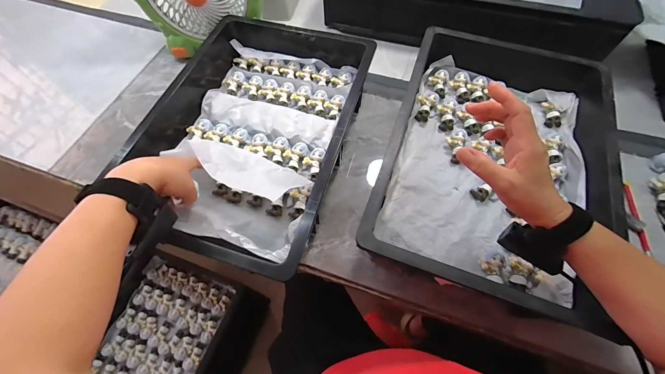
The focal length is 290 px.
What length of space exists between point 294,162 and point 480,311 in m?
0.352

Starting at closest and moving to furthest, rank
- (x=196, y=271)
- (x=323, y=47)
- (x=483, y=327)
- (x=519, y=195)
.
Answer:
(x=519, y=195) → (x=483, y=327) → (x=323, y=47) → (x=196, y=271)

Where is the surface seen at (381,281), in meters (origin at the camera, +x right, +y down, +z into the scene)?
(0.072, 0.137, 0.420)

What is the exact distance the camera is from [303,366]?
0.561m

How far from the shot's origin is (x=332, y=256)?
17.19 inches

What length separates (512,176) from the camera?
29.3 centimetres

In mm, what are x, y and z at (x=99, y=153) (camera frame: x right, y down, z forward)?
(-425, -61, 526)

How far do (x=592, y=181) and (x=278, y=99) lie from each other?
51.6 centimetres

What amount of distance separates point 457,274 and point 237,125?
420 mm

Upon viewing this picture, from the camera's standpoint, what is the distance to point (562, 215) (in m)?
0.302

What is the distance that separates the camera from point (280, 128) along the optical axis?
1.670 feet

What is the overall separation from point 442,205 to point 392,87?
285mm

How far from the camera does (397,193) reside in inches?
18.62

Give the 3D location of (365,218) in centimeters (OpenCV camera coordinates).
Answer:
(4.2, 4.0, 36.3)

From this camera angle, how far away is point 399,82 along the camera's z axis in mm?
612

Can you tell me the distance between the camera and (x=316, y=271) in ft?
1.412

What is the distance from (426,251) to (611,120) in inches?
13.35

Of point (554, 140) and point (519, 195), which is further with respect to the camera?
point (554, 140)

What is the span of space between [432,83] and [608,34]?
10.98 inches

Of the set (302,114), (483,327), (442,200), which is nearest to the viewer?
(483,327)

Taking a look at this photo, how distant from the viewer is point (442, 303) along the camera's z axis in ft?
1.325

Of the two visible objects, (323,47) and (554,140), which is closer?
(554,140)
